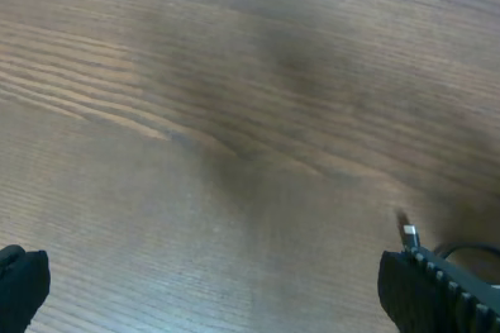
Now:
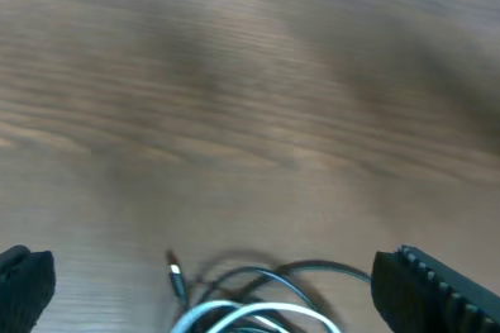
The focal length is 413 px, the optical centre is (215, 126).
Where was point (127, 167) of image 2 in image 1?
[268, 175]
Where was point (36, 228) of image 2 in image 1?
[179, 218]
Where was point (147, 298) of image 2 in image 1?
[274, 307]
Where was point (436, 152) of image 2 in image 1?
out of view
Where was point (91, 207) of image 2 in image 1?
[231, 207]
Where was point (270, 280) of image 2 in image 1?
hidden
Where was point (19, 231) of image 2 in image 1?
[166, 219]
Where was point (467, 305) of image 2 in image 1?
on the gripper
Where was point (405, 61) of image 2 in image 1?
out of view
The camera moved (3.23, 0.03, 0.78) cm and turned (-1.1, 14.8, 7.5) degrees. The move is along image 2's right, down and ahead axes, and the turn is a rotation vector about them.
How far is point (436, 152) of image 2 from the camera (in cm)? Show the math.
Match in image 1: out of view, so can't triangulate
Estimated depth ≈ 40.0 cm
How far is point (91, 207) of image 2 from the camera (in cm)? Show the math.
Match in image 1: (231, 207)
Lens distortion: small
Without the rotation = (231, 207) rotated by (1.1, -14.8, -7.5) degrees = (134, 205)
Parallax in x = 134 − 91 = 43 px
Pixels from centre = 134 − 215 = -81 px
Depth = (focal length × move right − pixels from centre × move ahead) / parallax = (413 × 3.23 − (-81) × 0.78) / 43 = (1333.99 − (-63.18)) / 43 = 1397.17 / 43 = 32.5 cm
